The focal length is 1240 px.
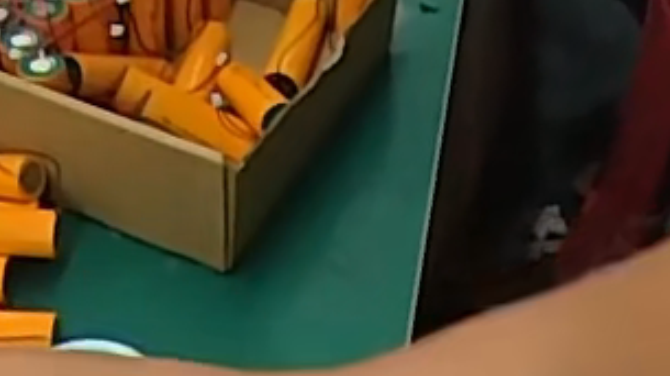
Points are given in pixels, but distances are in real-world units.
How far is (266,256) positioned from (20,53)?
0.146 metres

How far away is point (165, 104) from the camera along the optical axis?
0.581m

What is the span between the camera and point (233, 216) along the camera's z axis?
54.6 cm

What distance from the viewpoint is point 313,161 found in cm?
60.7

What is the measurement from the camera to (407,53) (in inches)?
27.73

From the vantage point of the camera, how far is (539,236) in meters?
1.670

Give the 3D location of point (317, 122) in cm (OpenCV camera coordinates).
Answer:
(-0.8, -3.1, 59.1)

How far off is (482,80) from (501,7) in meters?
0.120

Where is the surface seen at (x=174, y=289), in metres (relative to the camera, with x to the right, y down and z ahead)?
(-0.073, 0.046, 0.570)

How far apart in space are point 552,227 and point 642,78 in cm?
30.2

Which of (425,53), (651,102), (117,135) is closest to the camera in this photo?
(117,135)

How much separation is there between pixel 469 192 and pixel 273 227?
3.624 feet

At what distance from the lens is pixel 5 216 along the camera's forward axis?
1.796 ft

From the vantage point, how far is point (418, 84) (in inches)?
27.12

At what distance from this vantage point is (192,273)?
57.2 centimetres

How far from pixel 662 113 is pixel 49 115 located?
102.4 cm

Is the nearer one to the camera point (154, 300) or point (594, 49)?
point (154, 300)

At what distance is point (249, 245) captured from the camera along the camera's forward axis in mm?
579

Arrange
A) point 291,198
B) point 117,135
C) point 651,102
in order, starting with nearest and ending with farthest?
point 117,135 < point 291,198 < point 651,102

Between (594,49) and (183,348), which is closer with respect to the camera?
(183,348)

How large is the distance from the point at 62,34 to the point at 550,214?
1.173 metres

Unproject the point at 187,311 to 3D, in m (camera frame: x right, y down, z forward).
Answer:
(-0.068, 0.057, 0.572)

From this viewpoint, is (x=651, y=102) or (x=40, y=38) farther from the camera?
(x=651, y=102)
